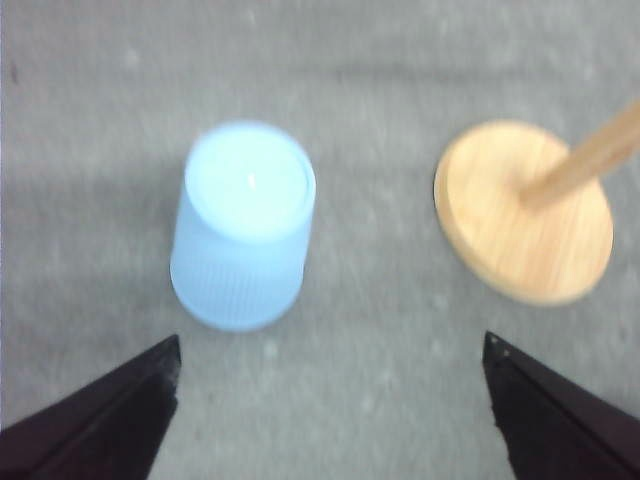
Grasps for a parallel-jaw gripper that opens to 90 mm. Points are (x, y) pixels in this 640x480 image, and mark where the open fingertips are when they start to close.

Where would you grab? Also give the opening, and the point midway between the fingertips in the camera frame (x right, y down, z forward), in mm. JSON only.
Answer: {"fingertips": [[158, 217], [325, 235]], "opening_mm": 82, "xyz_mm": [-44, -6, 226]}

